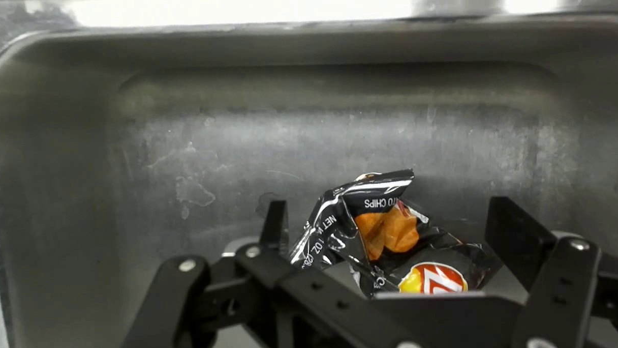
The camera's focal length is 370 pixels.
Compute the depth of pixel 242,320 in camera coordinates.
Maybe 11.0 cm.

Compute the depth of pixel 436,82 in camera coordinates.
Maybe 26.5 cm.

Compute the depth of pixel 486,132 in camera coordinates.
Maybe 27.9 cm.

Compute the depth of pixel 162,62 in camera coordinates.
Maybe 25.3 cm.

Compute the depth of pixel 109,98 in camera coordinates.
Maybe 28.5 cm.

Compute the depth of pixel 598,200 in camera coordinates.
Maybe 23.5 cm.

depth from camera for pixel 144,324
Around 8.5 cm.

